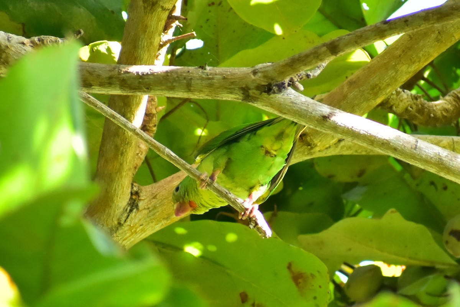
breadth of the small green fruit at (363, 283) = 1.5 in
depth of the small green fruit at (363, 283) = 29.5 in
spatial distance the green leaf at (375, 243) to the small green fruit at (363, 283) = 2.1 in
